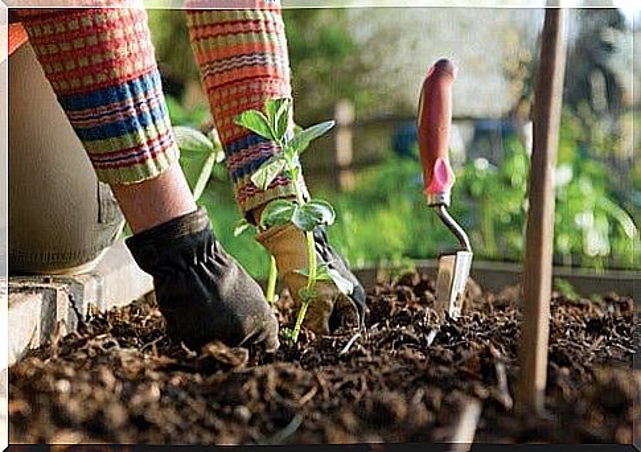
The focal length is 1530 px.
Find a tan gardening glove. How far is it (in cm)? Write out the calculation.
Position in the image: (325, 291)
Edges: (272, 227), (354, 325)
Apparent span = √((354 - 272)² + (325 - 227)²) = 128 px
Actual span ≈ 13.0 cm
Distance = focal length · actual span / apparent span = 1530 · 13.0 / 128 = 155.4 cm
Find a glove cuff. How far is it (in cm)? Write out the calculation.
Position in the image: (172, 241)
Edges: (132, 255), (210, 226)
Apparent span = √((210 - 132)² + (255 - 226)²) = 83 px
Actual span ≈ 7.5 cm
Distance = focal length · actual span / apparent span = 1530 · 7.5 / 83 = 138.3 cm
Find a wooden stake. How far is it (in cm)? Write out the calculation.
Position in the image: (541, 214)
Edges: (529, 409), (553, 8)
Apparent span = √((553 - 529)² + (409 - 8)²) = 402 px
Actual span ≈ 31.1 cm
Distance = focal length · actual span / apparent span = 1530 · 31.1 / 402 = 118.4 cm
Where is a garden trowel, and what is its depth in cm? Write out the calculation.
Position in the image: (442, 181)
Edges: (434, 65), (455, 316)
Apparent span = √((455 - 434)² + (316 - 65)²) = 252 px
Actual span ≈ 25.7 cm
Distance = focal length · actual span / apparent span = 1530 · 25.7 / 252 = 156.0 cm
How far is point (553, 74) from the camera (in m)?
1.177
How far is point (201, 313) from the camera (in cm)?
138.9
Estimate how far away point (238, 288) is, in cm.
141.2
